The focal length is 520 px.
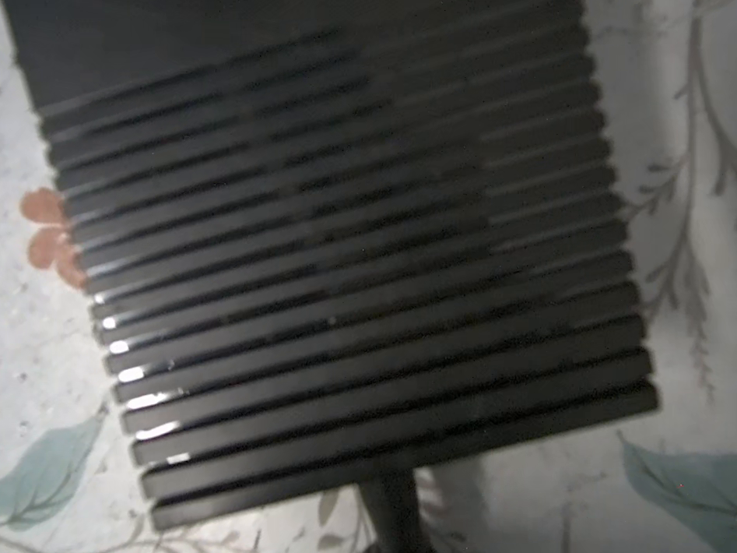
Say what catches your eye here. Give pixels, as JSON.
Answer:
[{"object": "switch", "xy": [328, 226]}, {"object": "thin black plug", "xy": [392, 508]}]

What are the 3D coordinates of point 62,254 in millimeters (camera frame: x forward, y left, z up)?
(94, 52, 4)

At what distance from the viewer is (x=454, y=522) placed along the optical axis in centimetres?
9.5

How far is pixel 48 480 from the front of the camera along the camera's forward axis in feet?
0.328

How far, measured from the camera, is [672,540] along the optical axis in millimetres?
92

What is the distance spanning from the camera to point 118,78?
7.2cm

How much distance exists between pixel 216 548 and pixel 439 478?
4.3cm

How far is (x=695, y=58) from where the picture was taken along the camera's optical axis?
3.19 inches

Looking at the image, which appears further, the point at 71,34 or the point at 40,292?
the point at 40,292

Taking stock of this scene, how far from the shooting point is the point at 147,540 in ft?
0.327

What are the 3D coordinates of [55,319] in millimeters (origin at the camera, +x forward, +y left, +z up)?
(96, 54, -7)

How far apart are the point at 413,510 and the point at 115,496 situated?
56 mm

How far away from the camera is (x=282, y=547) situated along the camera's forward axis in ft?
0.321

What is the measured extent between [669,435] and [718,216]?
3.6 centimetres

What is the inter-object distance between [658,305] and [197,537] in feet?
0.298

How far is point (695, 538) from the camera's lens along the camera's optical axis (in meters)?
0.091

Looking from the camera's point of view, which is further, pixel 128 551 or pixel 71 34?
pixel 128 551
